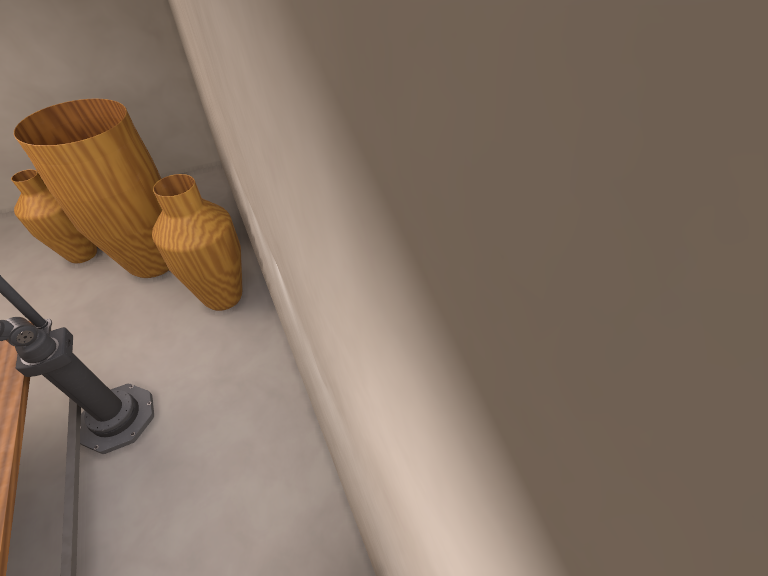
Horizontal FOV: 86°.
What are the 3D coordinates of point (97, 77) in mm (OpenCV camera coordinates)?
(-2690, -1976, 3851)

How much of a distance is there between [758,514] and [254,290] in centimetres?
366.2

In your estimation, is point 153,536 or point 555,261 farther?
point 153,536

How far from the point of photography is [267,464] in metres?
2.579

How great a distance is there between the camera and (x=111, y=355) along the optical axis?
311.5cm

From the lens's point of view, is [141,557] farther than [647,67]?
Yes

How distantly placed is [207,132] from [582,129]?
17.085 feet

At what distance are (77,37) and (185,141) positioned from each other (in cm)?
122.0

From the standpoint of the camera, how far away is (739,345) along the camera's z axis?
0.332 ft

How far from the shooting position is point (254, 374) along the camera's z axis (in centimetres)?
300.8

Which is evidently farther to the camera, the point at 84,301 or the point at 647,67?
the point at 84,301

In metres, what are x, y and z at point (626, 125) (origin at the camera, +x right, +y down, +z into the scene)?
(0.065, -0.044, 0.110)

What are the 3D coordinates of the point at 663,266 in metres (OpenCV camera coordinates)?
(0.077, -0.006, 0.113)

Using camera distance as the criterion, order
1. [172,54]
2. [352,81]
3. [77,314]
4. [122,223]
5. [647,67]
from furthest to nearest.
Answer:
[172,54] > [77,314] > [122,223] > [352,81] > [647,67]

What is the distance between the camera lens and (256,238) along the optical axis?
2.500m

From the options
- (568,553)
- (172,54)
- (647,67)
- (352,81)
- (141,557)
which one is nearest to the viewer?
(647,67)

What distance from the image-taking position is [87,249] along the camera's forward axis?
12.215ft

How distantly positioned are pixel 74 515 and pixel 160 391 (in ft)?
2.915

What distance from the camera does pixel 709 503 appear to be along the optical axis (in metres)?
0.124

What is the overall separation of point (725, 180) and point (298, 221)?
2.159 ft

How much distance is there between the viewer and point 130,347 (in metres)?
3.164

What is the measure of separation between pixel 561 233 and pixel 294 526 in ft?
8.744

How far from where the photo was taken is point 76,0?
11.296 feet
